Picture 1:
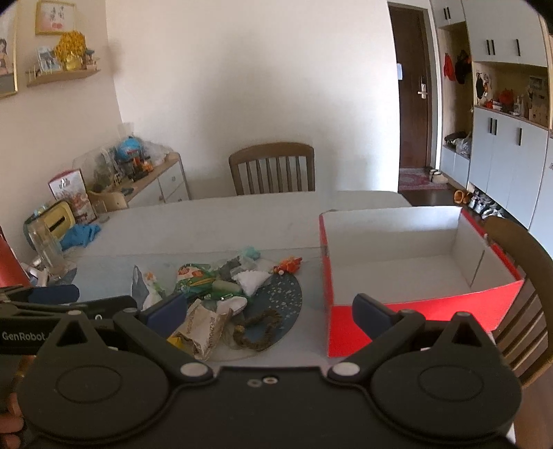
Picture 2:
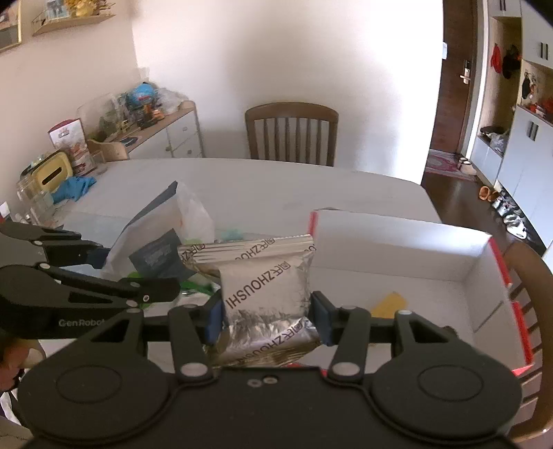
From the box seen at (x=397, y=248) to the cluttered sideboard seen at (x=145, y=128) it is 1166 millimeters.
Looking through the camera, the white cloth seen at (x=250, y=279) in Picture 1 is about 438 millimeters away.
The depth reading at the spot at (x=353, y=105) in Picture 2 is 1110 millimeters.
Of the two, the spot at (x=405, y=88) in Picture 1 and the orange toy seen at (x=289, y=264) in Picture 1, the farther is the spot at (x=405, y=88) in Picture 1.
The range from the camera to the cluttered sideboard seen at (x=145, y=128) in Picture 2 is 1032 millimeters.
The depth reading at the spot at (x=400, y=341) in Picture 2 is 68 millimeters.
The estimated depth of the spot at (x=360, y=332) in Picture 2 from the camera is 77 millimeters.
